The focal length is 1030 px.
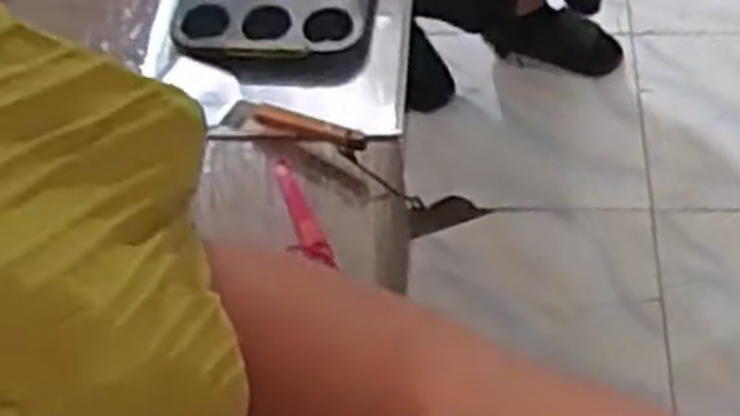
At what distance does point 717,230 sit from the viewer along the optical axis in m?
1.540

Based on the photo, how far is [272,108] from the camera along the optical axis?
3.068 feet

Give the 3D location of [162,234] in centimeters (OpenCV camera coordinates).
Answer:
(-5.5, 0.7, 28.0)

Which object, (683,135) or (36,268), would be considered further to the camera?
(683,135)

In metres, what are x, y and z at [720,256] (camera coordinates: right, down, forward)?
(0.525, 0.073, 1.511)

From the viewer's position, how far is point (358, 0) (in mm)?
1011

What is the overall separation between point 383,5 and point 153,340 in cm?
78.6

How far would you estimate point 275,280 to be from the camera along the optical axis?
0.372 m

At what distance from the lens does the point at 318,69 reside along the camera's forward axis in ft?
3.203

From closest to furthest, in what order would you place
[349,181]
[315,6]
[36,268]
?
[36,268] < [349,181] < [315,6]

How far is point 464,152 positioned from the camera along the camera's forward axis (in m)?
1.738

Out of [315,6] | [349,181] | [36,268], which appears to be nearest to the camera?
[36,268]

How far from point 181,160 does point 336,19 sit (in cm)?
73.2

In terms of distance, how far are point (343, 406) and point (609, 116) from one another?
1.483m

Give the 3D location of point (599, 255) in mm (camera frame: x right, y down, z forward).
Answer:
(346, 71, 1533)

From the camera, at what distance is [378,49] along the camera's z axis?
3.253 feet

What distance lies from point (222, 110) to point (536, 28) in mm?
907

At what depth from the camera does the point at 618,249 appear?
154.0 cm

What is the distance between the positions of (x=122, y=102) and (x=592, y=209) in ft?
4.489

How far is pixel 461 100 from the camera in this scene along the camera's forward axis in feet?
5.747

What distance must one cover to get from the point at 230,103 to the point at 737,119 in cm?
106.7

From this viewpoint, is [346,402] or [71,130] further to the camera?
[346,402]

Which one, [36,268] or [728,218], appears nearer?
[36,268]
